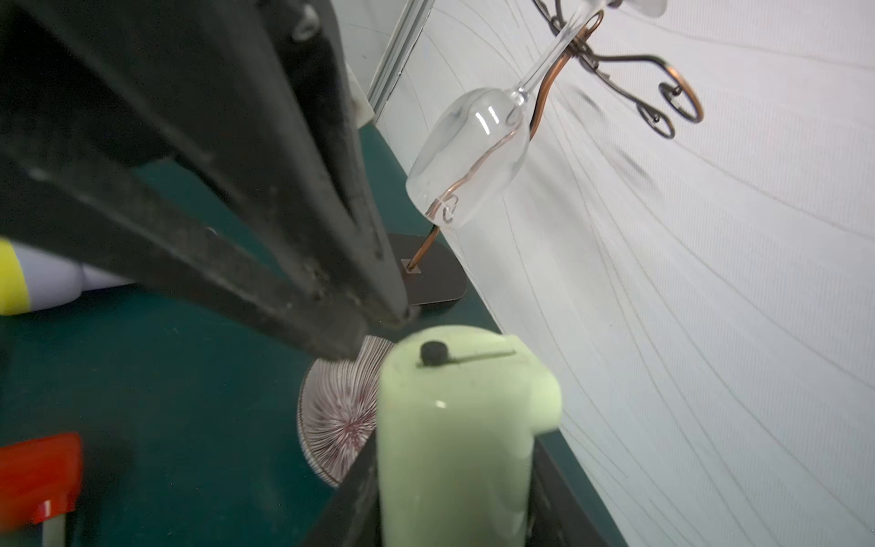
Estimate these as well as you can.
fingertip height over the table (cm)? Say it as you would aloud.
twenty centimetres
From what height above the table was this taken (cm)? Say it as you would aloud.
twenty-eight centimetres
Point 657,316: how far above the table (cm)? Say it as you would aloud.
twenty centimetres
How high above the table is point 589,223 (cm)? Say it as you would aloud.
twenty-one centimetres
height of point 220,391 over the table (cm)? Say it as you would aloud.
zero centimetres
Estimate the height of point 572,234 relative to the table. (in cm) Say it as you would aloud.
nineteen centimetres
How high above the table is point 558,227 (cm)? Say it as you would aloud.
eighteen centimetres
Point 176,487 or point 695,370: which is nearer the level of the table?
point 176,487
